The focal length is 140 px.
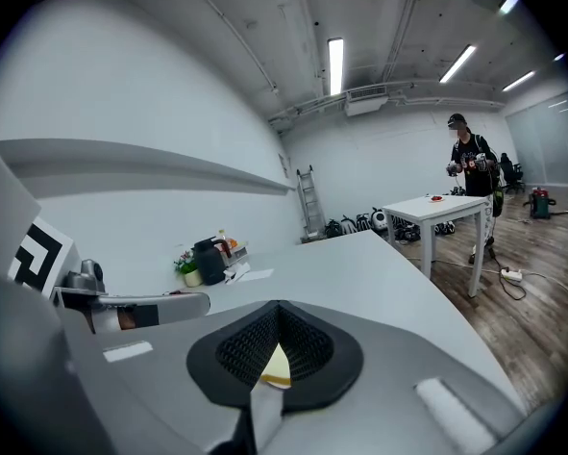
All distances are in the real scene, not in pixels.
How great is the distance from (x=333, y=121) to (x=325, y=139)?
0.512 meters

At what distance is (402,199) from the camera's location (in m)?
2.833

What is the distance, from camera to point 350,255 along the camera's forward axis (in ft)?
1.835

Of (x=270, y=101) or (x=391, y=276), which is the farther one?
(x=270, y=101)

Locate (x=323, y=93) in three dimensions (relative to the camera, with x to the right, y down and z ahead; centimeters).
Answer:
(80.1, -265.8, 225.2)

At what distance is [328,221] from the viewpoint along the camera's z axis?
342.7cm

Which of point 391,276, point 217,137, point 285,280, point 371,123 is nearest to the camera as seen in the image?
point 391,276

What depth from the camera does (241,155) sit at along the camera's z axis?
134.7cm

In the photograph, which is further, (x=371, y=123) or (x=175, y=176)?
(x=371, y=123)

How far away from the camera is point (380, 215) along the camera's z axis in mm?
2626

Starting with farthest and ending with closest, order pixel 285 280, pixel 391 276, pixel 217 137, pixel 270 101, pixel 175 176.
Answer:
pixel 270 101 > pixel 217 137 > pixel 175 176 > pixel 285 280 > pixel 391 276

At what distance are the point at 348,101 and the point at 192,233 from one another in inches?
139.53

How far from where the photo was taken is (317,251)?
72.0 centimetres

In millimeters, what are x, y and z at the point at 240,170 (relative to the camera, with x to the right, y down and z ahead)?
(-398, -524, 1262)

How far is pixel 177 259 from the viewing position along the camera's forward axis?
677mm

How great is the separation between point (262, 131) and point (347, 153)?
2034 mm

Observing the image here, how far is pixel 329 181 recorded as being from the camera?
10.772 feet

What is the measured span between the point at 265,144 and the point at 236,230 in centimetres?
164.0

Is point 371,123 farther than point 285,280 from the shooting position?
Yes

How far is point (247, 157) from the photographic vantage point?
1.466m

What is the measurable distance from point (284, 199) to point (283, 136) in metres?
1.984

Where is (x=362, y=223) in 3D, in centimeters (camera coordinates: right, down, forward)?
(157.2, -7.5, 271.7)

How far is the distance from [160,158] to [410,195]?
166.34 inches
